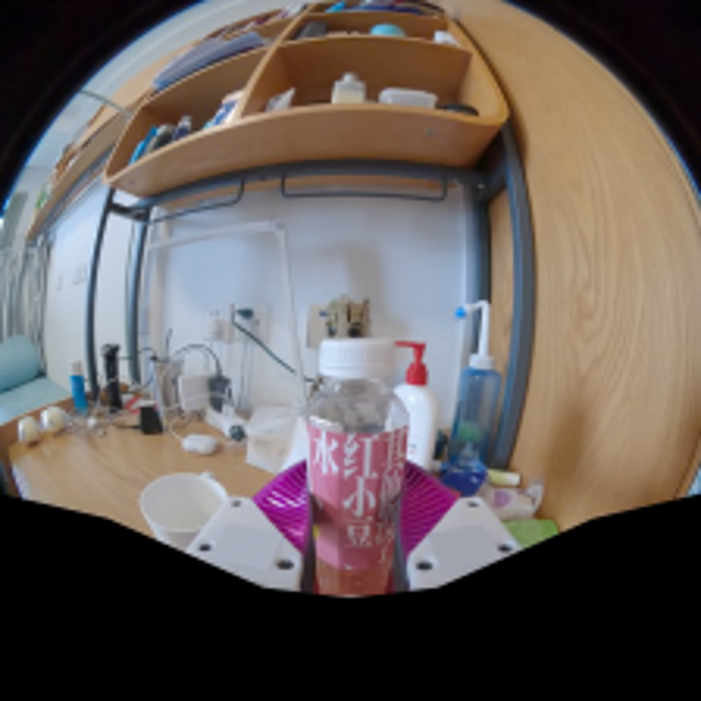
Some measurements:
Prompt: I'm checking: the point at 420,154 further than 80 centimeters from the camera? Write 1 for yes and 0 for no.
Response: 0

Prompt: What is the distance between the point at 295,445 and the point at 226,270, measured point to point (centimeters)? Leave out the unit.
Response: 42.3

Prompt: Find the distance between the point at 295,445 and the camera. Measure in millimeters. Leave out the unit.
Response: 355

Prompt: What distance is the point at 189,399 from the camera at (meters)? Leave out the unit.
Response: 0.468

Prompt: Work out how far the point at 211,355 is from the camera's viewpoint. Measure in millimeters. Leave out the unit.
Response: 572

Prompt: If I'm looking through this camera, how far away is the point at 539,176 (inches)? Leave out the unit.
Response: 9.9

